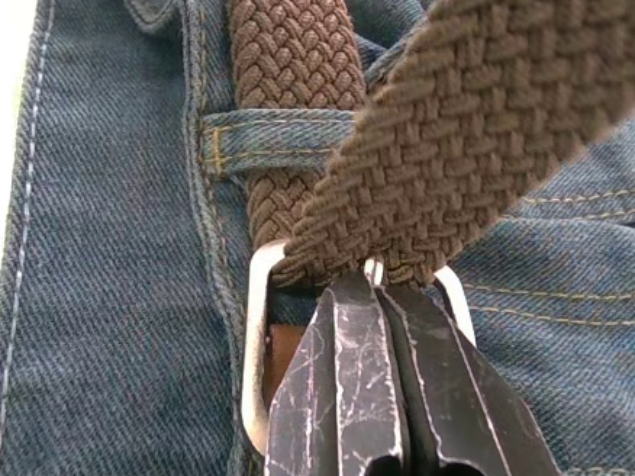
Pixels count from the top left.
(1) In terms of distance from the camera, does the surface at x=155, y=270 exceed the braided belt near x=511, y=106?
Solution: yes
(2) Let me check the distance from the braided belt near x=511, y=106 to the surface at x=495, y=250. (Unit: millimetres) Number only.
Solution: 60
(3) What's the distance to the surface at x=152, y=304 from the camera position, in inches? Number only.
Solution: 4.2
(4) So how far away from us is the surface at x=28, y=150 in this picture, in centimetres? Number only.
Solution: 11.6
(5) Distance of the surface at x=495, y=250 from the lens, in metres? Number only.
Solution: 0.123
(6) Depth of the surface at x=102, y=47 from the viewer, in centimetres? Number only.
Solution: 13.3
